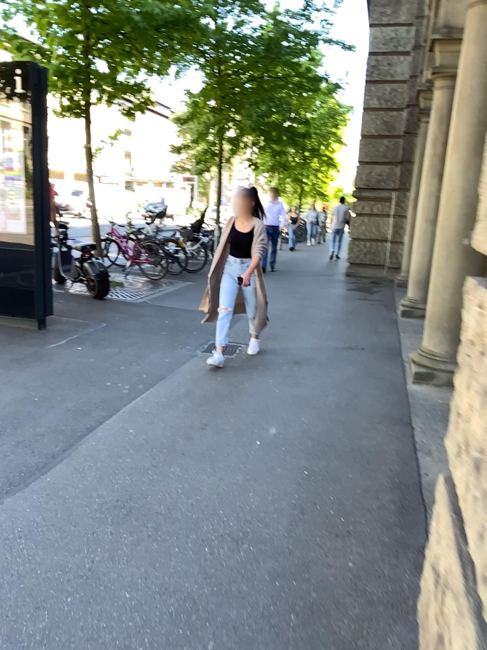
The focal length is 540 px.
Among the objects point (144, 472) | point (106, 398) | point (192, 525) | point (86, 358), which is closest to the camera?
point (192, 525)

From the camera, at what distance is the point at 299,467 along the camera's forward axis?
2980 mm

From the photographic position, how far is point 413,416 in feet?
12.4

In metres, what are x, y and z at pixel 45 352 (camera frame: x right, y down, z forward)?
(-1.76, 0.26, 4.81)

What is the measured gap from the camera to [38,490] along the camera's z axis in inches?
103

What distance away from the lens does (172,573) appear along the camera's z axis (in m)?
2.07

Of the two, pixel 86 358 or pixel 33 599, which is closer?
pixel 33 599

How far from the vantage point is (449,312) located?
15.4 ft

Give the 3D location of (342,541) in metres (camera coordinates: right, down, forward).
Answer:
(0.42, 0.93, 2.33)

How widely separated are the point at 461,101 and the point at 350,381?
2365mm

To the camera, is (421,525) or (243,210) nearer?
(421,525)

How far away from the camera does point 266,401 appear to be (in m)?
4.03

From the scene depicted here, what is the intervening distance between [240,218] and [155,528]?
3035 mm

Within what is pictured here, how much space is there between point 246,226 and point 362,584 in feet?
10.9

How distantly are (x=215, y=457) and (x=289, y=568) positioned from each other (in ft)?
3.31

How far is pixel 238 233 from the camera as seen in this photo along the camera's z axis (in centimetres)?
482

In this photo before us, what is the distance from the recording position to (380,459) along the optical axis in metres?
3.11

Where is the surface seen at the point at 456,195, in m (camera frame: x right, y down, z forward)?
(1.67, -1.01, 4.30)

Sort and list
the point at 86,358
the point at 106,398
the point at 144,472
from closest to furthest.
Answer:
1. the point at 144,472
2. the point at 106,398
3. the point at 86,358

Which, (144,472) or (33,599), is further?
(144,472)

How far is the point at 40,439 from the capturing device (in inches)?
124

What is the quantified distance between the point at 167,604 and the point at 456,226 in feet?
11.6

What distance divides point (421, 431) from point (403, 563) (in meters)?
1.45
